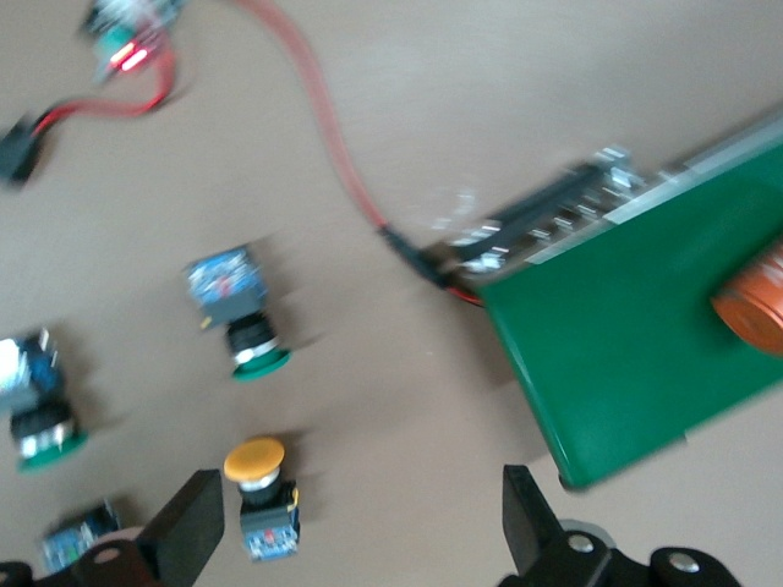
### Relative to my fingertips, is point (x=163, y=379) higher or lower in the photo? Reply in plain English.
Point (x=163, y=379) is higher in the photo.

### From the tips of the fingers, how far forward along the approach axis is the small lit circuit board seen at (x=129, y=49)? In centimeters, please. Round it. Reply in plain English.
In the pointing direction, the distance still to close between the jaws and the small lit circuit board seen at (x=129, y=49) is 11 cm.

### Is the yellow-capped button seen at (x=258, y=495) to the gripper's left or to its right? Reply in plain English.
To grasp the yellow-capped button seen at (x=258, y=495), the jaws have to slide left.

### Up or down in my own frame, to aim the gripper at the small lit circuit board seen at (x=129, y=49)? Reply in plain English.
In the gripper's own frame, pointing straight at the small lit circuit board seen at (x=129, y=49) requires the gripper to move up.

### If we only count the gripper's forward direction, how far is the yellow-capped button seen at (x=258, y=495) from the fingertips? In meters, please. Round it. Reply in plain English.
Moving straight along its axis, the tool tip reaches the level of the yellow-capped button seen at (x=258, y=495) after 0.14 m.

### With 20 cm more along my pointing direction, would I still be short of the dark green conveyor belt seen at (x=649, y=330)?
no

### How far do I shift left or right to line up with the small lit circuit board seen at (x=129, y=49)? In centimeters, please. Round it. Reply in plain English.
Seen from the wrist camera, the small lit circuit board seen at (x=129, y=49) is offset from the fingertips by 14 cm to the left.

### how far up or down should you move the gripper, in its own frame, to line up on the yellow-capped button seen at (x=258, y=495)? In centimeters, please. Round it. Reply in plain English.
The up/down move of the end effector in its own frame that lines it up with the yellow-capped button seen at (x=258, y=495) is 8 cm down.

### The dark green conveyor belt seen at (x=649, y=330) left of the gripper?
no

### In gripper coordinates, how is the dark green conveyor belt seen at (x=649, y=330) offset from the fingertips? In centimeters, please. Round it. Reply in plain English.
Using the gripper's own axes, the move from the fingertips to the dark green conveyor belt seen at (x=649, y=330) is 16 cm to the right, 3 cm up and 11 cm forward.

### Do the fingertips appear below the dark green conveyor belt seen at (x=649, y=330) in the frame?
Yes.

